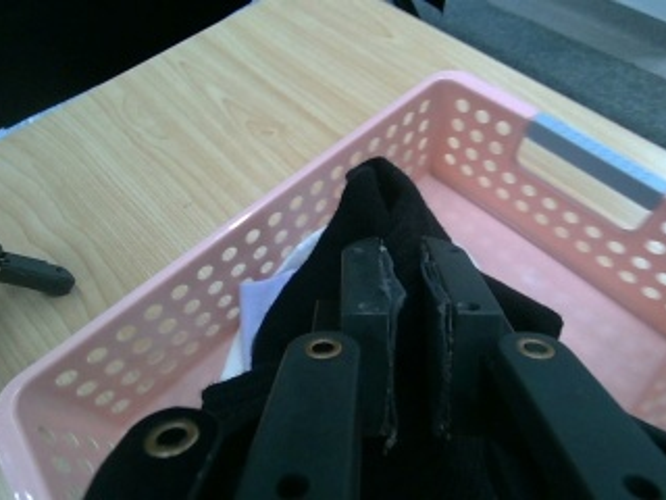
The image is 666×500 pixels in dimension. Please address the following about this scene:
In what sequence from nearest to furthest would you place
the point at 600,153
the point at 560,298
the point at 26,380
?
the point at 26,380
the point at 600,153
the point at 560,298

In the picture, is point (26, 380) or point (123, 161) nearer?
point (26, 380)

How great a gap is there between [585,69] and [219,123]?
52.47 inches

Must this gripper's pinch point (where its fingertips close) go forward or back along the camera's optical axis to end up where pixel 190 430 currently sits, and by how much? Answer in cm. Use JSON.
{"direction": "back", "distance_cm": 5.3}

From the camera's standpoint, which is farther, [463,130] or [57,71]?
[57,71]

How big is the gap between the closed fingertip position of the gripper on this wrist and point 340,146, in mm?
150

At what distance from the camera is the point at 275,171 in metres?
0.351

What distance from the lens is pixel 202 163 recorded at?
36.2 centimetres

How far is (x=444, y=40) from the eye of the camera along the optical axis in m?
0.421

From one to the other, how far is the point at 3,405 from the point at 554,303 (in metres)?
0.282

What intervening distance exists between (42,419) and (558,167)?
343 millimetres

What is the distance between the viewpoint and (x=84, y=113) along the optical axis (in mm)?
407

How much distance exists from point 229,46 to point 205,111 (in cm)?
9.1

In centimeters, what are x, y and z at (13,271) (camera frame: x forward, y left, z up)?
(28.2, 19.1, -1.3)

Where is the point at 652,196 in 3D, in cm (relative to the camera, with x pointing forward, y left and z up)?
(21.6, -16.1, 2.7)

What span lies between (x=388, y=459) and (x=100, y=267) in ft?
0.953

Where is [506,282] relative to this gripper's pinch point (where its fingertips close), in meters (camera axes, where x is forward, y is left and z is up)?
(0.171, -0.095, -0.014)

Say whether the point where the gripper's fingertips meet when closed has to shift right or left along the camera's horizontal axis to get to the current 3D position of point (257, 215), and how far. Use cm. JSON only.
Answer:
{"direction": "left", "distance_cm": 5.4}

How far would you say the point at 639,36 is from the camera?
1.331 metres

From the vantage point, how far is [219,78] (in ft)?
1.370

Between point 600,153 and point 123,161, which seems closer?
point 600,153

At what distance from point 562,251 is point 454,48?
0.761 ft

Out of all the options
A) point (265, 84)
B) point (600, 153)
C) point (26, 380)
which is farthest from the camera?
point (265, 84)

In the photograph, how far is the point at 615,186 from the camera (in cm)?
22.9

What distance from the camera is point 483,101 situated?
26.2 cm

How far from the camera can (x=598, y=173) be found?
233mm

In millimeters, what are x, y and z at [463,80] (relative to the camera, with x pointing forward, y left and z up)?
(269, -79, 103)
